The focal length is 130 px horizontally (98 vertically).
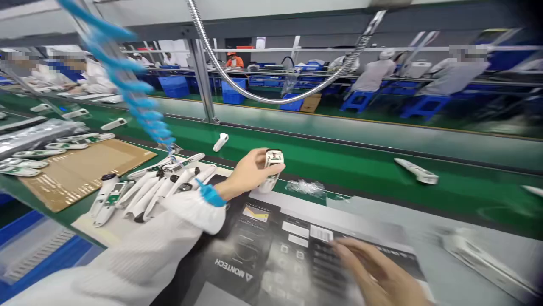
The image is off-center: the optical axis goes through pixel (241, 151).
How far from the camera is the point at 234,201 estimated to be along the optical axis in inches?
14.67

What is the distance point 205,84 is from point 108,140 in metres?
0.593

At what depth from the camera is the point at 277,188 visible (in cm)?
41.2

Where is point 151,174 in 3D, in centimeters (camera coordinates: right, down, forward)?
(-28.6, 9.6, 42.3)

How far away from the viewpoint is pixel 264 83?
4623 mm

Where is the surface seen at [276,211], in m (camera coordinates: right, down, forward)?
(0.093, 0.207, 0.347)

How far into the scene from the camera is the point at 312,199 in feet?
1.241

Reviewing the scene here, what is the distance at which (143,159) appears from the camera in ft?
1.739

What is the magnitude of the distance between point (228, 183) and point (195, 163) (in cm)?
29.6

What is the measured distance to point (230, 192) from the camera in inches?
9.03

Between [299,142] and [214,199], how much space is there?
54.3 cm

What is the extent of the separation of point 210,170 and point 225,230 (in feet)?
0.757

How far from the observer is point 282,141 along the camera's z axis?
0.646 m

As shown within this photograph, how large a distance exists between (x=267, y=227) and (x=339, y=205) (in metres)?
0.211

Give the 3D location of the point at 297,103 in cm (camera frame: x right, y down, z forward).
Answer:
(114.4, -127.2, 266.7)

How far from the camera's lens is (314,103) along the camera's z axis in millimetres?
2511

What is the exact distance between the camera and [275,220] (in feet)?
1.080
